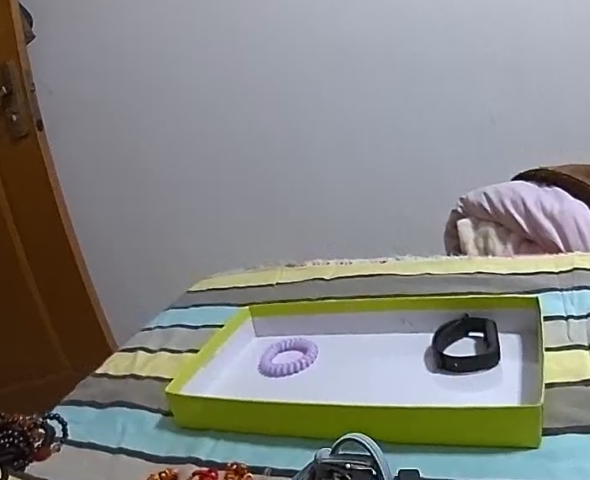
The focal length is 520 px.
Operator: Estimate depth: pixel column 130, row 22. I need it in m. Digits only.
Robot: 1.34
Operator: I'm trying to figure out if pixel column 441, row 446 or pixel column 513, row 184 is closer to the camera. Which?
Robot: pixel column 441, row 446
Operator: Quick one: pixel column 43, row 308 or pixel column 191, row 51, which is farther out from the camera?
Robot: pixel column 191, row 51
